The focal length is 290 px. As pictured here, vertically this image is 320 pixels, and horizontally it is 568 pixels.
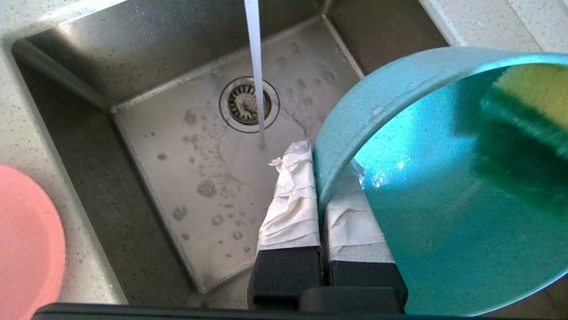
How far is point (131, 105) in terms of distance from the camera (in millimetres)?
527

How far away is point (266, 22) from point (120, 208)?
1.334 ft

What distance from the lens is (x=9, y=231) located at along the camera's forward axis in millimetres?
278

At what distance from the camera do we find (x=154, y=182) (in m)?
0.507

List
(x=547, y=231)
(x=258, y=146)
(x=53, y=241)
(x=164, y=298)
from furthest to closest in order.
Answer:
(x=258, y=146) > (x=164, y=298) > (x=53, y=241) > (x=547, y=231)

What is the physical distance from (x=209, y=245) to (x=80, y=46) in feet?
1.156

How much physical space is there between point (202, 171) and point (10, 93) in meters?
0.278

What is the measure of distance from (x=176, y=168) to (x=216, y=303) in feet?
0.785

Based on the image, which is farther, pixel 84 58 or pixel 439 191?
pixel 84 58

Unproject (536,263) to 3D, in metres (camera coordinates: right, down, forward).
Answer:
(0.129, 0.051, 0.148)

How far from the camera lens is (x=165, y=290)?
38.6 cm

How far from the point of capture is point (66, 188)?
293 mm

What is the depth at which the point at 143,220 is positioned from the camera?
0.430 m

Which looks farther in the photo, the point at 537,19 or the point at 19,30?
the point at 537,19

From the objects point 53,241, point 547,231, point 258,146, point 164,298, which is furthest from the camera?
point 258,146

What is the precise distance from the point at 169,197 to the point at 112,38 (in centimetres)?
26.0

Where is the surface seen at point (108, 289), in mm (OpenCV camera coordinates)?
(-174, 122, 281)

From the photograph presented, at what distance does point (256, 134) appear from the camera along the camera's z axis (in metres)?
0.552

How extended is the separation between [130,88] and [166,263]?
0.303 meters

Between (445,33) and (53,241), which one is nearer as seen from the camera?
(53,241)

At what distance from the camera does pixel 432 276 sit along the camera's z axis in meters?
0.167

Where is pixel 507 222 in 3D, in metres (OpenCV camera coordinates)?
(0.125, 0.033, 0.162)

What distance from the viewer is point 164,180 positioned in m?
0.511
